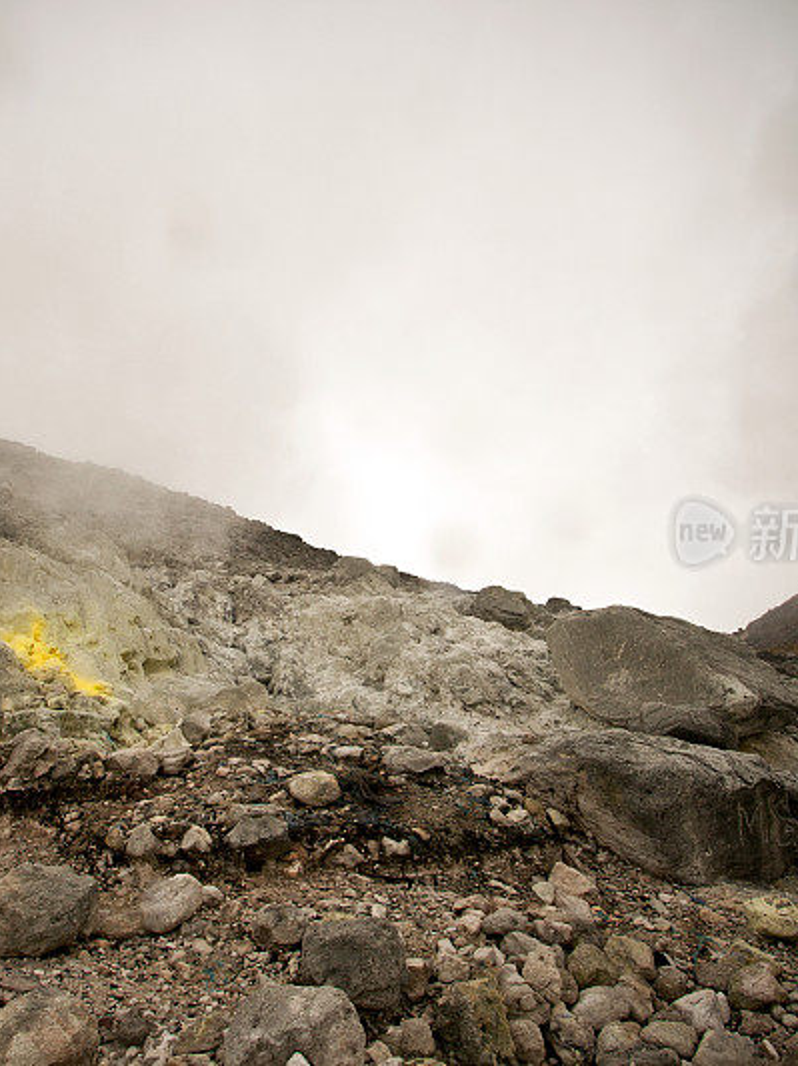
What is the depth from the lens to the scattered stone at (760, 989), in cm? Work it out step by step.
Edge pixels: (726, 992), (786, 992)
Physical size parallel to the image plane ≈ 36.6 cm
Apparent size = 786 - 726 = 60 px
Focal length ≈ 560 px
Distance from the camera = focal length × physical size / apparent size = 560 × 36.6 / 60 = 341.6 cm
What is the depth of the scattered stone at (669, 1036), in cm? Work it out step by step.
Edge pixels: (642, 1028), (695, 1050)
Physical size parallel to the image plane ≈ 32.5 cm
Apparent size = √((695 - 642)² + (1050 - 1028)²) = 57 px
Distance from the camera = focal length × physical size / apparent size = 560 × 32.5 / 57 = 319.3 cm
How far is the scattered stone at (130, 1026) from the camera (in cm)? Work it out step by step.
Edge pixels: (99, 1026), (156, 1026)
Physical size parallel to the image plane ≈ 30.6 cm
Apparent size = 156 - 99 = 57 px
Distance from the camera = focal length × physical size / apparent size = 560 × 30.6 / 57 = 300.6 cm
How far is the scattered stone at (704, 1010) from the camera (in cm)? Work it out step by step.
Edge pixels: (672, 1007), (730, 1007)
Physical size parallel to the image plane ≈ 33.9 cm
Apparent size = 730 - 672 = 58 px
Distance from the camera = focal length × physical size / apparent size = 560 × 33.9 / 58 = 327.3 cm
